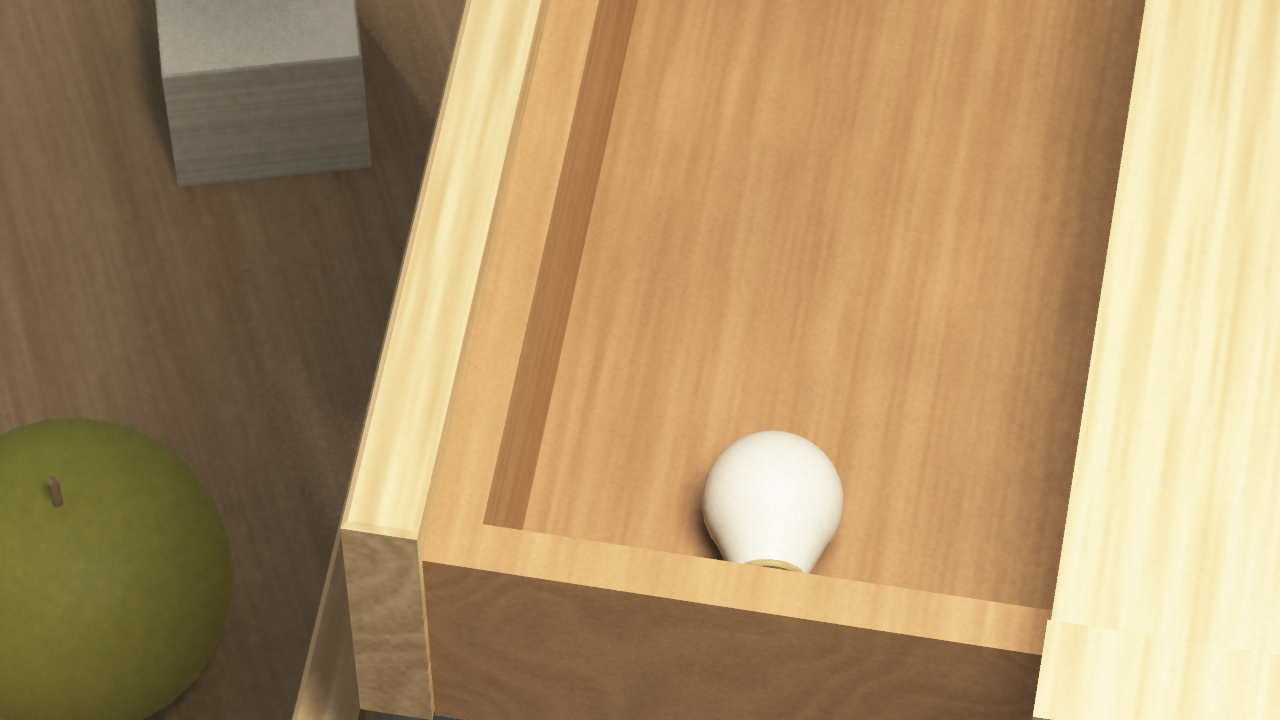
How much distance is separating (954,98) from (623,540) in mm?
106

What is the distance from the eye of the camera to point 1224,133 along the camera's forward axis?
79.0 cm

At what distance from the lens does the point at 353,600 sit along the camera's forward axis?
79.5 centimetres

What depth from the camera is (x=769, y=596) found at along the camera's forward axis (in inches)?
30.73

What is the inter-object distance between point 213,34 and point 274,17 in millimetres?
16

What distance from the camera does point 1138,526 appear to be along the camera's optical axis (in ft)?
2.471

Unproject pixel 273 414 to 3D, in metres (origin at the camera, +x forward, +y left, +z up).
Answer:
(1.255, 0.091, -0.014)

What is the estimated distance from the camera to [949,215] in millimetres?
875

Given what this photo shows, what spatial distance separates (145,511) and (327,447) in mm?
93

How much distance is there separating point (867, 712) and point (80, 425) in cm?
41.8

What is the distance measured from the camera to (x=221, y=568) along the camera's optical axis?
1181 millimetres

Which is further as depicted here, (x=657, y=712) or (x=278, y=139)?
(x=278, y=139)

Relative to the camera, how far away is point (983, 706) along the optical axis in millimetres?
792

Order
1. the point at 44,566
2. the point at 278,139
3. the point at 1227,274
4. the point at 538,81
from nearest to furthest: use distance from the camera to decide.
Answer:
the point at 1227,274
the point at 538,81
the point at 44,566
the point at 278,139

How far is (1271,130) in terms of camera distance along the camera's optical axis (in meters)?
0.790

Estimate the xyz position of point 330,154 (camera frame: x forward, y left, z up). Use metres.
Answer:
(1.286, 0.079, 0.052)

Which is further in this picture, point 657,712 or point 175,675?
point 175,675
